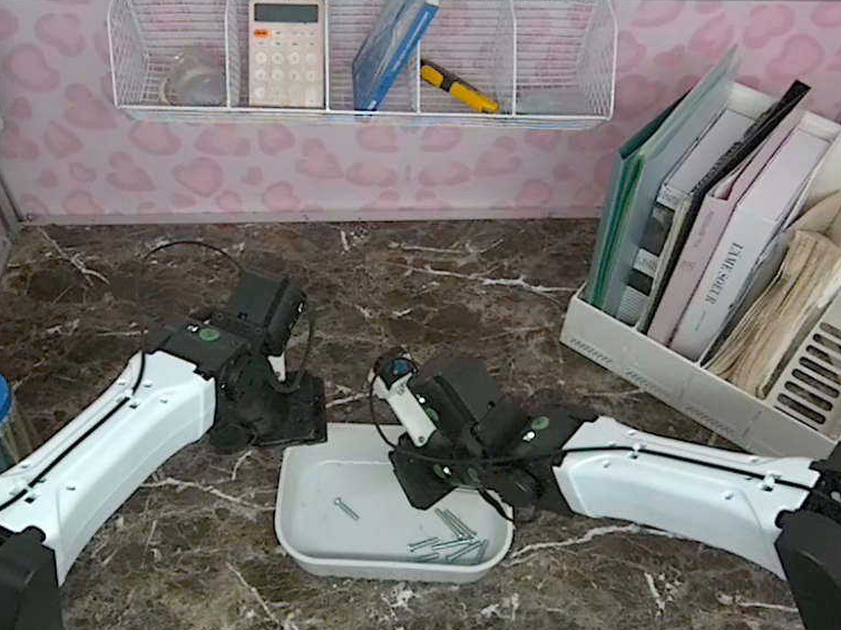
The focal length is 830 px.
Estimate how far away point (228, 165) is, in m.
1.21
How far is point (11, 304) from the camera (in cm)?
114.4
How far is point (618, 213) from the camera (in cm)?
89.9
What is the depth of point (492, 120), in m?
0.98
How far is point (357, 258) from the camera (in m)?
1.19
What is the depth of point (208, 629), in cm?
86.1
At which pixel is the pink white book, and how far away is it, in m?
(759, 194), 0.889 m
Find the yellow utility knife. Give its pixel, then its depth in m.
(432, 75), 1.005 m
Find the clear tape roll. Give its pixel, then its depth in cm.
(188, 86), 95.6 cm
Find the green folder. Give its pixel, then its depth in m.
(643, 165), 0.842 m
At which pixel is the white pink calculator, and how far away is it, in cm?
(285, 36), 97.1 cm
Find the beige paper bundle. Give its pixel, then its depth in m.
(819, 257), 0.882 m
